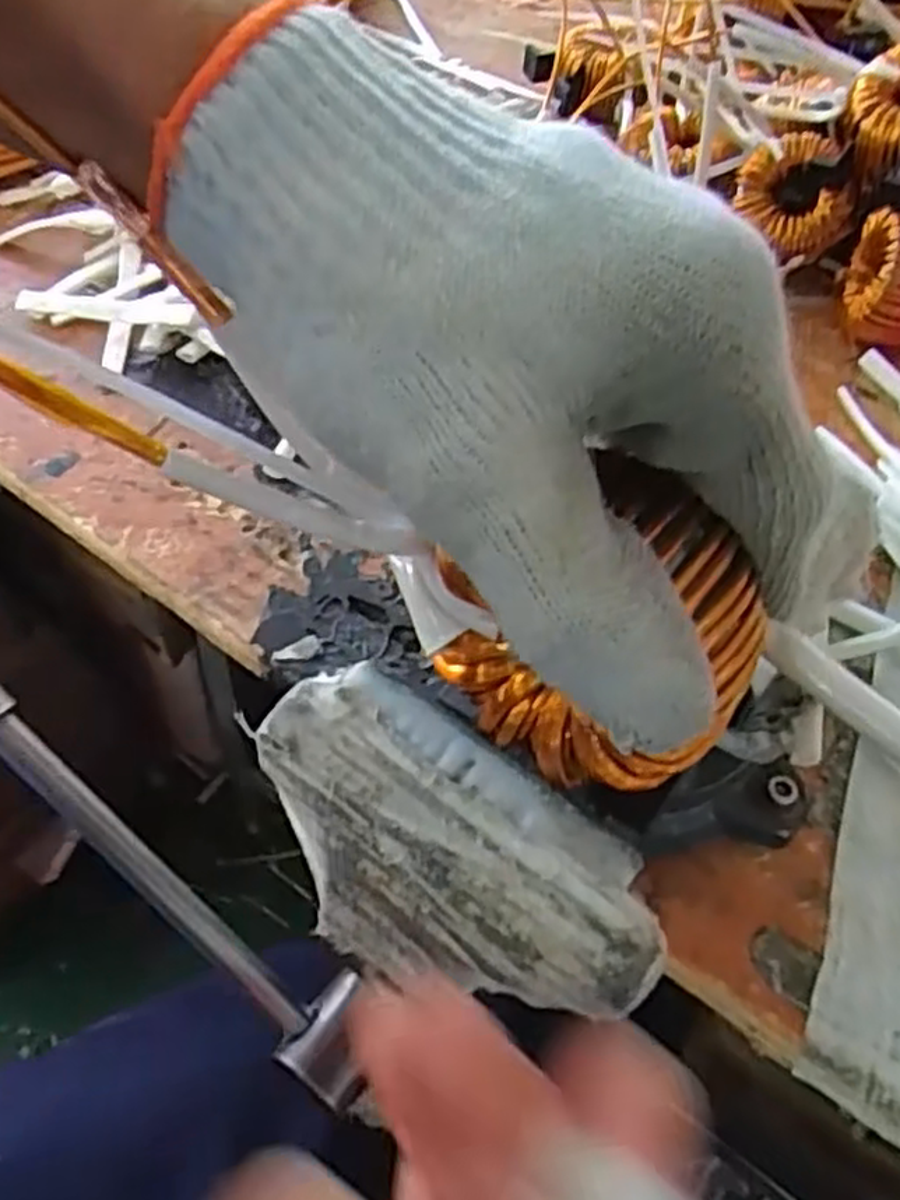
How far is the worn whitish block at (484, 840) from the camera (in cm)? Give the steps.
Endpoints: (254, 735), (638, 1006)
Actual size ≈ 11.2 cm
Size in pixels = √((638 − 254)² + (1006 − 735)²) = 470 px
Focal length ≈ 960 px
Distance = focal length × actual size ÷ size in pixels = 960 × 11.2 ÷ 470 = 22.9 cm
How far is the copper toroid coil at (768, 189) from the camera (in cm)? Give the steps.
Endpoints: (790, 132), (790, 262)
Actual size ≈ 7.3 cm
Size in pixels = 262 − 132 = 130 px
Distance = focal length × actual size ÷ size in pixels = 960 × 7.3 ÷ 130 = 53.9 cm
